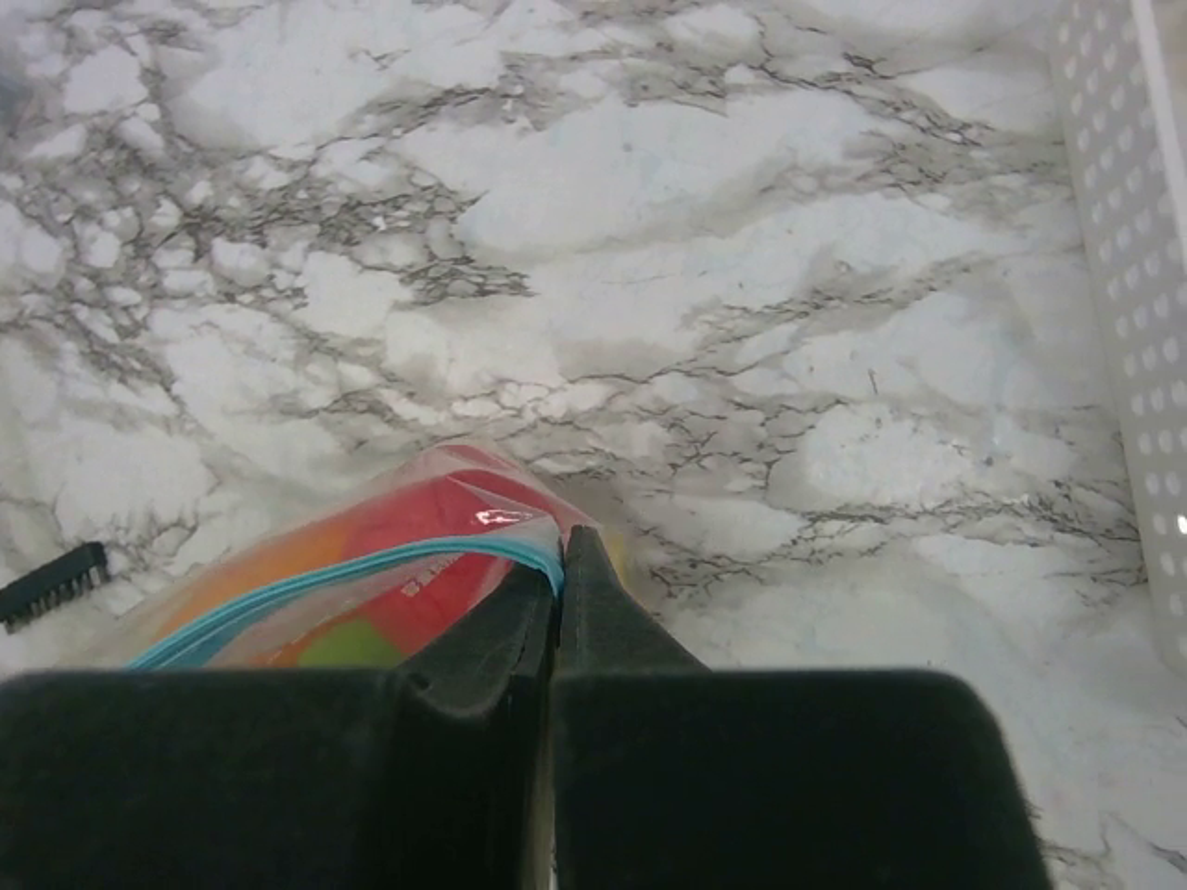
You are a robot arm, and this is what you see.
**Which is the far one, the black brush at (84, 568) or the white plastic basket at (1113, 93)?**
the black brush

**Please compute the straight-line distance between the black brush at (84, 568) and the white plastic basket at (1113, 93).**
0.510 meters

